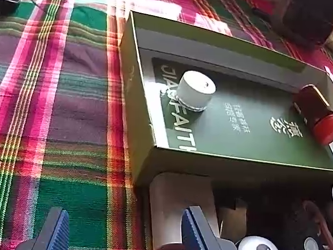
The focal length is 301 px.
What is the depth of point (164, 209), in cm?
14.5
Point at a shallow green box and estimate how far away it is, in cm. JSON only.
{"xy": [139, 98], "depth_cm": 17.8}
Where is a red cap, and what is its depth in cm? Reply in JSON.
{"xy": [328, 131], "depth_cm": 23.3}
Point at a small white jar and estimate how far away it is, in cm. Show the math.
Location: (197, 90)
Opposite edges: (178, 83), (210, 99)
Size in pixels = √((210 - 178)² + (99 - 83)²) = 36 px
True size ≈ 2.7 cm
Distance = focal length × true size / size in pixels = 301 × 2.7 / 36 = 22.6 cm
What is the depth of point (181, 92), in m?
0.22
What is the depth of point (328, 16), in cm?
38.0
